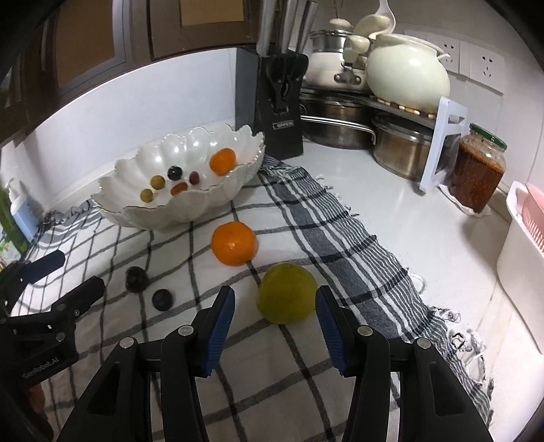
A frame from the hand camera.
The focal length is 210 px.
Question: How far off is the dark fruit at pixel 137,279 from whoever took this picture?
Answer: 17.7 cm.

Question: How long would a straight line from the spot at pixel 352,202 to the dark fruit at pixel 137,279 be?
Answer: 28.1 cm.

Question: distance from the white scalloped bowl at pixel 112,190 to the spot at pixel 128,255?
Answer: 13.9 cm.

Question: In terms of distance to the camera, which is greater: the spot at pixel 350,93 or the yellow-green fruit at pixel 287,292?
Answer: The spot at pixel 350,93.

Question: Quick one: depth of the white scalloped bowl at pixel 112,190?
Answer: 26.9 cm.

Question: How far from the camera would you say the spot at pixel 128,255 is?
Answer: 22.2 cm.

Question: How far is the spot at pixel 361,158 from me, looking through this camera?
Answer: 38.7 cm.

